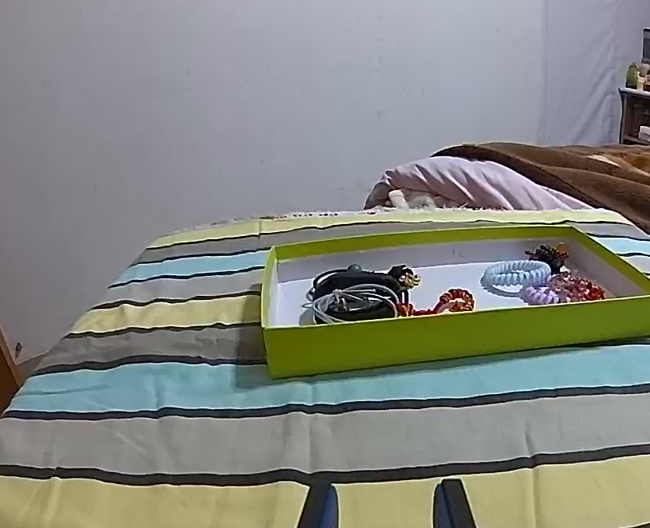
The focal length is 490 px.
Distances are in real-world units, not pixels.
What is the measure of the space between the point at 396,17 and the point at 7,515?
63.74 inches

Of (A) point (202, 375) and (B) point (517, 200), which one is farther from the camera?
(B) point (517, 200)

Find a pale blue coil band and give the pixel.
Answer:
(516, 275)

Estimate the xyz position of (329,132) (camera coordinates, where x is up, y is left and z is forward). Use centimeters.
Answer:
(40.9, -0.8, 148.7)

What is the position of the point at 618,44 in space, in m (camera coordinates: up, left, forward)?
(1.207, -1.402, 1.993)

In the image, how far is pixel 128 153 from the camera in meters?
1.231

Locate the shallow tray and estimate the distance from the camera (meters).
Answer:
[462, 333], 0.282 meters

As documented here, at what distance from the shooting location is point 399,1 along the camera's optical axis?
1.442m

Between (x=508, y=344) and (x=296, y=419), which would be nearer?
(x=296, y=419)

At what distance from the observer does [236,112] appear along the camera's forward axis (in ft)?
4.386

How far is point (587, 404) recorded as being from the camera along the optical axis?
0.238 metres

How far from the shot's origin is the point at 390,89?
153.5 cm

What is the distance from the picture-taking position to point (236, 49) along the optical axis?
127.8cm

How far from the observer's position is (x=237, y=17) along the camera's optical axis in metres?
1.244

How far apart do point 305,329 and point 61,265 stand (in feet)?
3.922

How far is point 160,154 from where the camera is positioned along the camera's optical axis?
1275 mm

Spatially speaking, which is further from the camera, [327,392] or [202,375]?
[202,375]

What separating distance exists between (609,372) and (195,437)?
25.0 centimetres

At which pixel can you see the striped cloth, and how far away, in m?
(311,443), 0.235 m

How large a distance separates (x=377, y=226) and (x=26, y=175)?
3.450 feet
